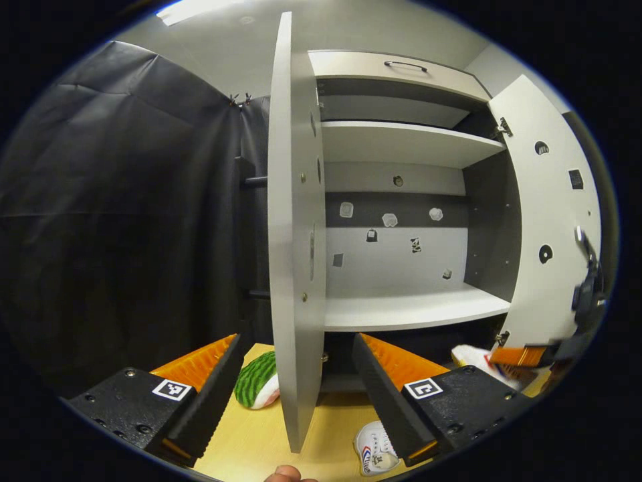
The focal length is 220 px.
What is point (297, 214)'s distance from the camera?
0.431 ft

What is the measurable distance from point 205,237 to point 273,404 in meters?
0.68

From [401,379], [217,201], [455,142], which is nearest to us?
[401,379]

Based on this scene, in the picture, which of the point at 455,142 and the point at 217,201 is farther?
the point at 217,201

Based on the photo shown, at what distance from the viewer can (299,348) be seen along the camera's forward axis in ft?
0.46

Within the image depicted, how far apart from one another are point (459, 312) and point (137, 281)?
2.445 feet

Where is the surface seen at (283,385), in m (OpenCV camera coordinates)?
(-0.026, 0.129, 0.130)

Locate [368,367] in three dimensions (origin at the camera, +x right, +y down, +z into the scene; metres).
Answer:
(0.030, 0.084, 0.104)

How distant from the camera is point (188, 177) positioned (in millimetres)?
582

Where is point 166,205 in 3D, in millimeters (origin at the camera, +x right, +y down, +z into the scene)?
(-440, -119, 489)

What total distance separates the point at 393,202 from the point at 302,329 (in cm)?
49.6

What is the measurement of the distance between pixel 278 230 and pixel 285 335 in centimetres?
7.7

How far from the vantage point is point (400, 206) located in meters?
0.56

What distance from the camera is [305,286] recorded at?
0.16 metres

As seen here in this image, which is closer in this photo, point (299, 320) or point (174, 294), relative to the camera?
point (299, 320)

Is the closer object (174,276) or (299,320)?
(299,320)

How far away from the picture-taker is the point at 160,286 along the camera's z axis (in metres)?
0.45

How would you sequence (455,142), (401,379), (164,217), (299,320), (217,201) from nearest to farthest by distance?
(401,379) → (299,320) → (455,142) → (164,217) → (217,201)

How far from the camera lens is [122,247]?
1.098ft

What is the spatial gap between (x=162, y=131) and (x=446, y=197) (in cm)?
86.5

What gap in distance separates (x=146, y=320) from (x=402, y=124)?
780mm

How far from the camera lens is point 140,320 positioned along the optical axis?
357 mm

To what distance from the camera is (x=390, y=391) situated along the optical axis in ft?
0.22
